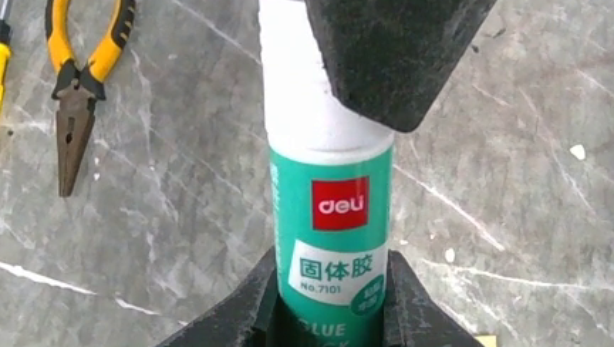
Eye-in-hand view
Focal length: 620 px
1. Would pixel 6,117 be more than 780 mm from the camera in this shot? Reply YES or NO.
NO
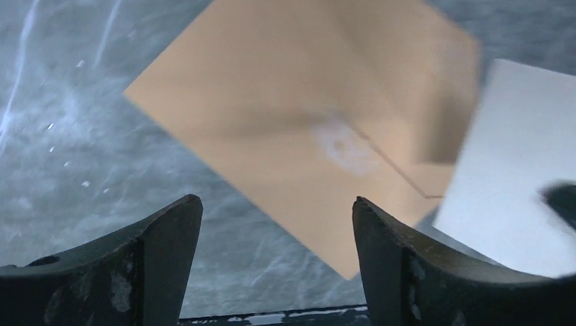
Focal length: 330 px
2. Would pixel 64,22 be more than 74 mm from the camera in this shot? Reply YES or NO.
YES
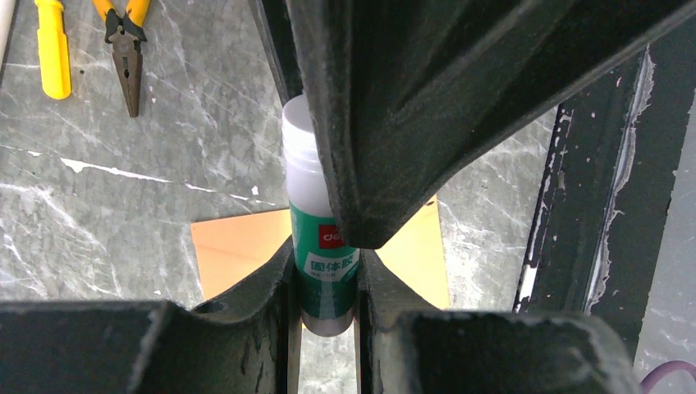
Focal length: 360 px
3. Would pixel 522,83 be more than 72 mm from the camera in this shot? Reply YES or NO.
NO
